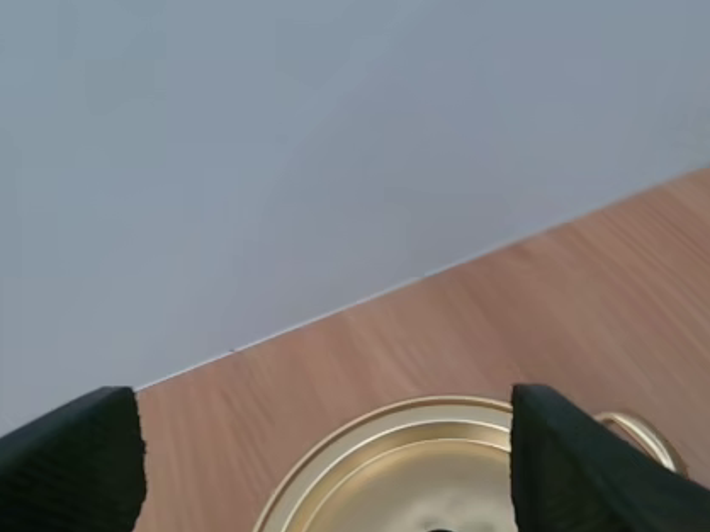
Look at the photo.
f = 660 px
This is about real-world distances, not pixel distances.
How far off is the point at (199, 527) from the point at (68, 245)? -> 174 millimeters
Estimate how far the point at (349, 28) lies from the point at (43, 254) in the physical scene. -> 195 millimeters
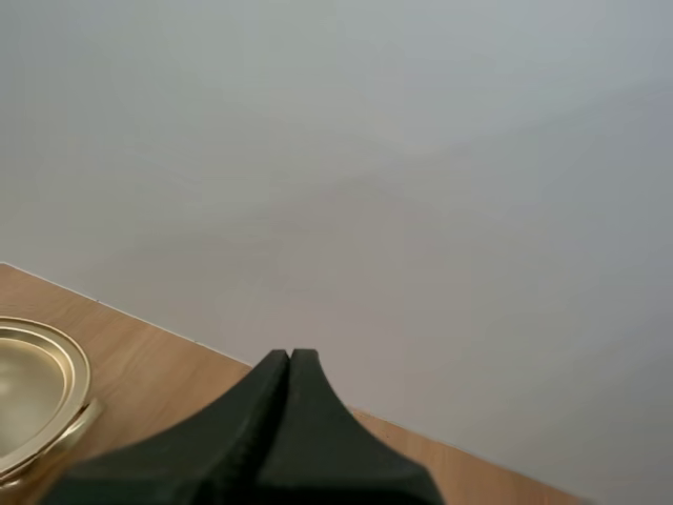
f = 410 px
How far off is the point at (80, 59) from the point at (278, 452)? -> 472 millimeters
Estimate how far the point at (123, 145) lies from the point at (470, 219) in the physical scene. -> 361 millimeters
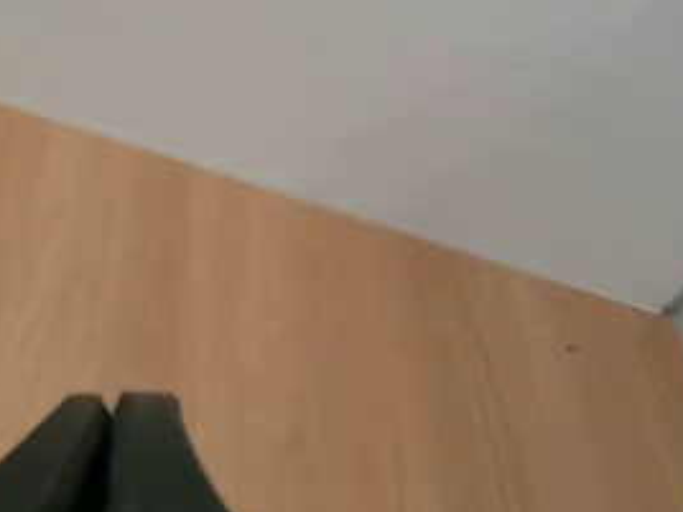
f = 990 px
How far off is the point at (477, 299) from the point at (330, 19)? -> 192 millimeters
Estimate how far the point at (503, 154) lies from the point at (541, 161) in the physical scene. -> 23 millimeters
